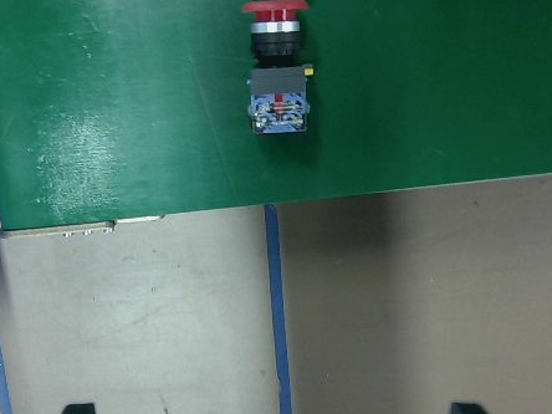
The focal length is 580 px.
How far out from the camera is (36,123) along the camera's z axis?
36.8 centimetres

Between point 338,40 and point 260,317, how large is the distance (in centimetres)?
23.0

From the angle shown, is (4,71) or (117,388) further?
(117,388)

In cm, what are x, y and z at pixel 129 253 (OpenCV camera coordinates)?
(-11.8, 3.7, 45.9)

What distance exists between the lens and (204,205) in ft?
1.26

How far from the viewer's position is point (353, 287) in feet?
1.56

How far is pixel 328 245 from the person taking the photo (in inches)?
18.35

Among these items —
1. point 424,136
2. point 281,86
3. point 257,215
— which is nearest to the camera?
point 281,86

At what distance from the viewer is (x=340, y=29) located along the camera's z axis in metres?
0.37

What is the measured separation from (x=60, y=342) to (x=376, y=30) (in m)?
0.35

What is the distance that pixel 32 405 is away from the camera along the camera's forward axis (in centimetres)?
48.1

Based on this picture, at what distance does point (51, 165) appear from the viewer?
1.226 feet

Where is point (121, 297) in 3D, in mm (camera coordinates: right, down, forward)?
(-127, 75, 466)

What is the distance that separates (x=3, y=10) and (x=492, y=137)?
0.32 metres

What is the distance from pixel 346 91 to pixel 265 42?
60 mm

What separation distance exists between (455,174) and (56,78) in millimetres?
267

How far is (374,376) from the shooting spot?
0.49 m

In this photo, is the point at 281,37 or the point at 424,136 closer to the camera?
the point at 281,37

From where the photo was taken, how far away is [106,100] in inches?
14.47

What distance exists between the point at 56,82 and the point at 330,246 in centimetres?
23.9

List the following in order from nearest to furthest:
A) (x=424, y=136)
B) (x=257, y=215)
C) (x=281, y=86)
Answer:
(x=281, y=86), (x=424, y=136), (x=257, y=215)

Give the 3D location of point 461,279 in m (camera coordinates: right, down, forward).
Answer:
(0.149, 0.058, 0.477)
